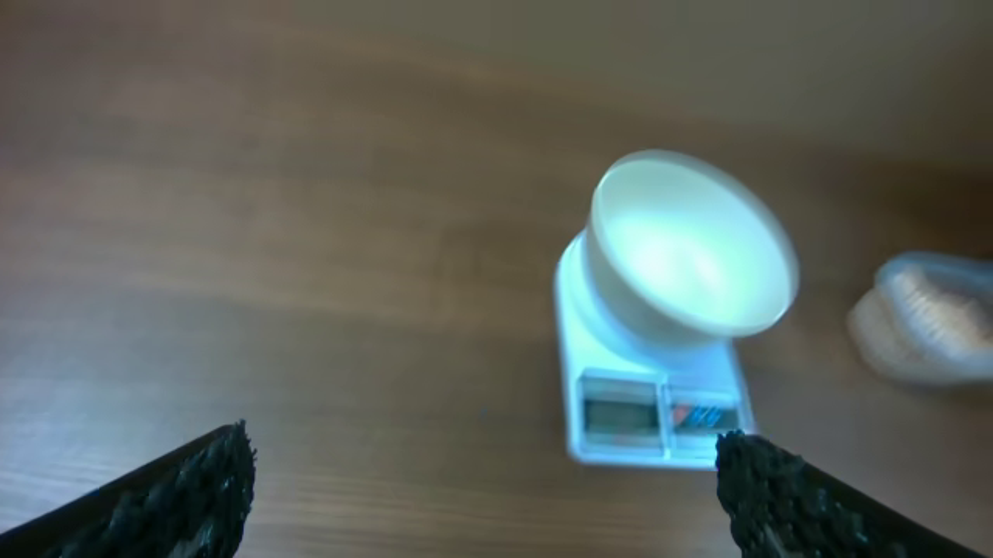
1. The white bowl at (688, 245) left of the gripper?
No
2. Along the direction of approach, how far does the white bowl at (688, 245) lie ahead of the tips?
35.1 cm
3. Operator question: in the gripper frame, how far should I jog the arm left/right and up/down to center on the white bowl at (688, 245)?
17.2 cm to the right, then 9.9 cm down
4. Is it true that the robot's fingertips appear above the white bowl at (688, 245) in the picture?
No
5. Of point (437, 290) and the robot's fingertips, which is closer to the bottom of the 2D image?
The robot's fingertips
